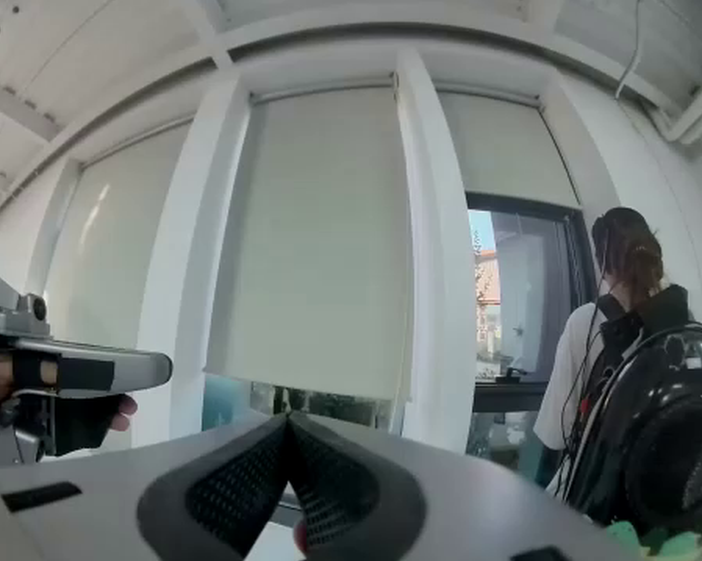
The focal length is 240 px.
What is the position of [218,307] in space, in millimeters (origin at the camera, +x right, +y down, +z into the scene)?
(-505, 100, 803)

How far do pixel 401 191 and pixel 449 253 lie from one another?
0.378m

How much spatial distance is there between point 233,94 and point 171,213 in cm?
70.4

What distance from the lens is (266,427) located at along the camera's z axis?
86 millimetres

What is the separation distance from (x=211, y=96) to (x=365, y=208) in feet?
3.351

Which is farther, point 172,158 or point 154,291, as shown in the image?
point 172,158

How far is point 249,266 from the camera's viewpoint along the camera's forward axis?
84.0cm

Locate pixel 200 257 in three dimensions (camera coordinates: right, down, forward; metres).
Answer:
(-0.548, -0.095, 0.756)

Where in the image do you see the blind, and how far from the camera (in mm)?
(316, 238), 857 mm

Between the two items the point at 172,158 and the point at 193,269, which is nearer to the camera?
the point at 193,269

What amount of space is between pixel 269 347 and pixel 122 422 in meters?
0.675

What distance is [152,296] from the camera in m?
0.651

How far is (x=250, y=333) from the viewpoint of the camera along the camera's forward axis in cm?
77.6

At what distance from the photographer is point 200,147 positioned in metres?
0.820

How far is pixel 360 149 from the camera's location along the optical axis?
3.119 feet

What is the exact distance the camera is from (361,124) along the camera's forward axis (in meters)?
0.988

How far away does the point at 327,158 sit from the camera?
945 mm
